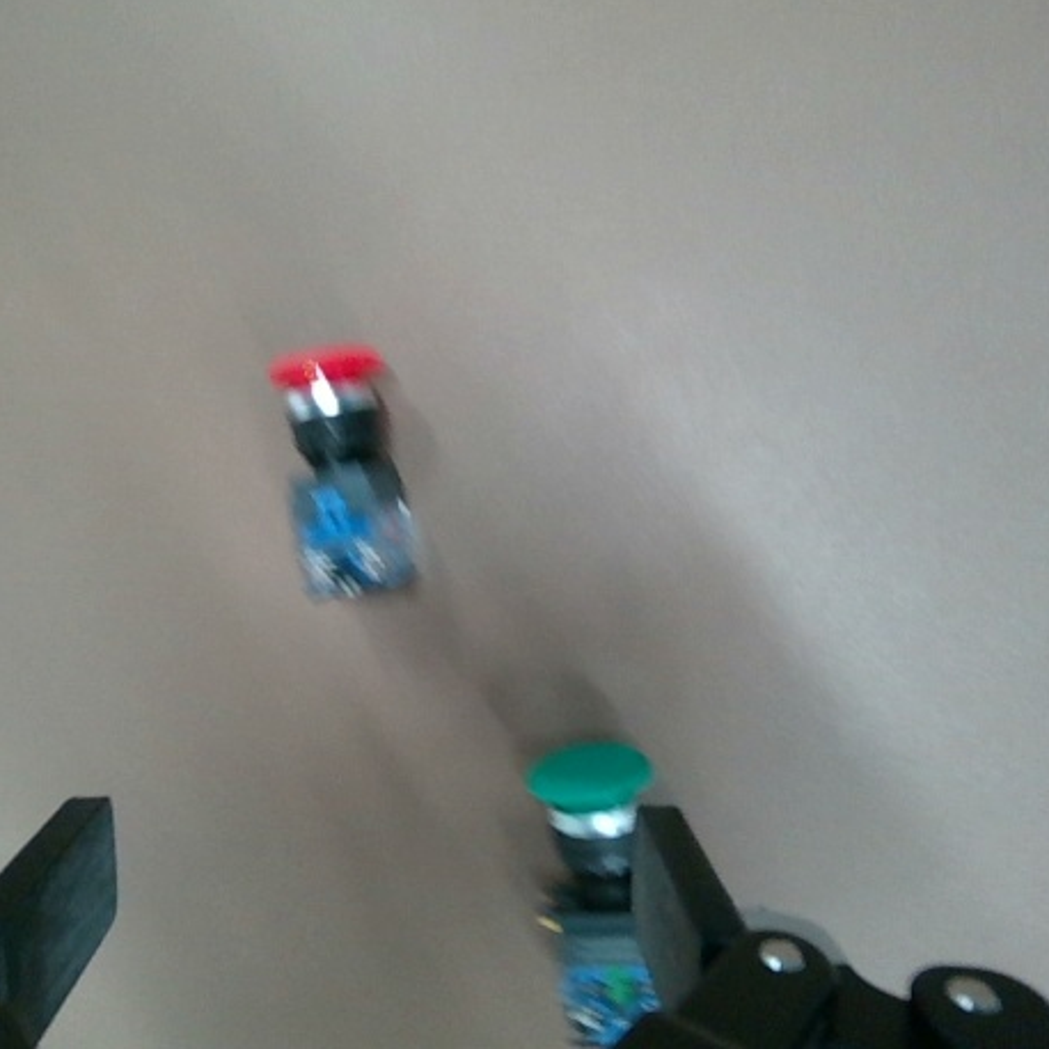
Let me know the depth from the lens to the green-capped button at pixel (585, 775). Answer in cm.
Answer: ~27.3 centimetres
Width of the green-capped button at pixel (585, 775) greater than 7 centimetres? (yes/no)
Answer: no
